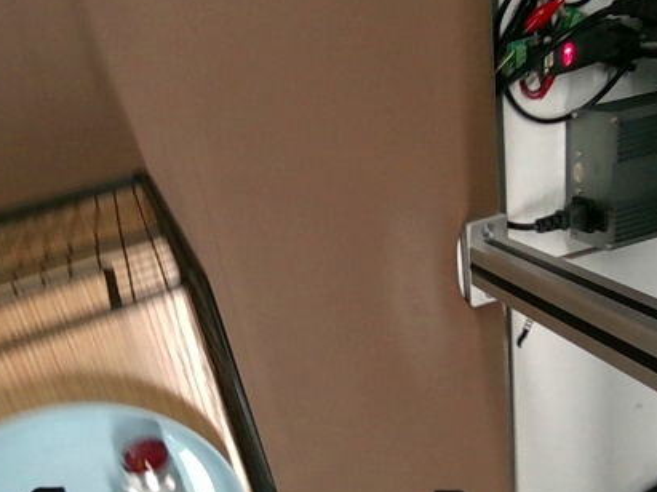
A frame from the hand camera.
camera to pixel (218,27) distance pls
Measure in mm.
441 mm
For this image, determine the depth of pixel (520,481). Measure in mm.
667 mm
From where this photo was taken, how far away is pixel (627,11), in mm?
528 mm
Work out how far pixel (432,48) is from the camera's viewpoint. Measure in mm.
502 mm
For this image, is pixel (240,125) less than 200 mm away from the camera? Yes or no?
No
